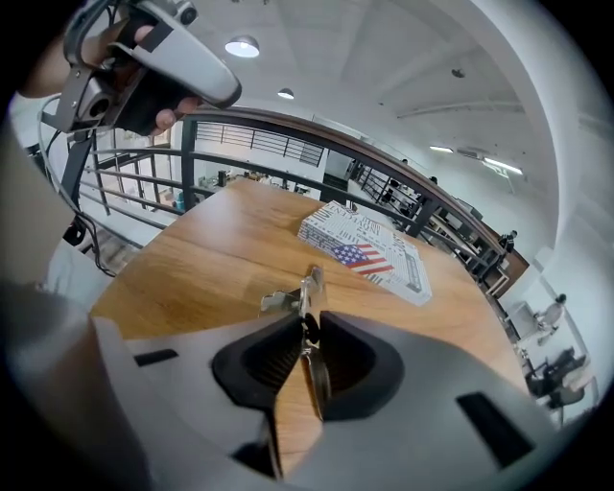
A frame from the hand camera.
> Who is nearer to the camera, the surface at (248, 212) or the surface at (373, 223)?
surface at (248, 212)
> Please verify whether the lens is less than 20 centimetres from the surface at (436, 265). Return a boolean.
False
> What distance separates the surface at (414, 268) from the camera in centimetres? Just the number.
23.4
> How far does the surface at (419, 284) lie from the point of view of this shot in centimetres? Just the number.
20.3
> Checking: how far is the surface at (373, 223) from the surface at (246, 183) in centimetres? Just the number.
35.1
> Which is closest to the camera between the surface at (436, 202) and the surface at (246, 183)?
surface at (246, 183)
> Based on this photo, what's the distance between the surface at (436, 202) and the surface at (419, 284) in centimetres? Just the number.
67.6
